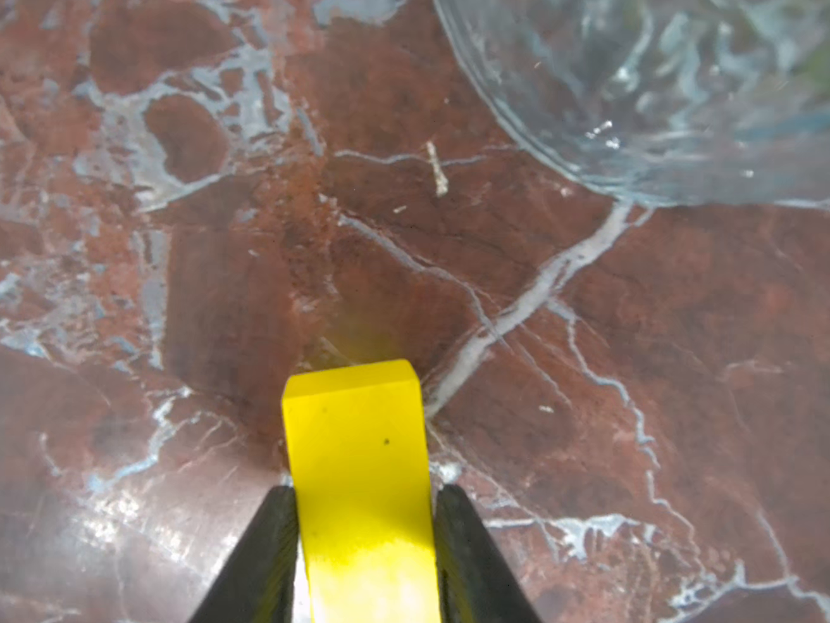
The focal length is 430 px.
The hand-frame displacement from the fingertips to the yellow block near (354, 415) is 0.3 centimetres to the left, 2.1 centimetres up and 0.5 centimetres forward.
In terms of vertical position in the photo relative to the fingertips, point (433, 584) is further down.
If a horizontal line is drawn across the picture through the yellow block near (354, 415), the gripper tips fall below it.
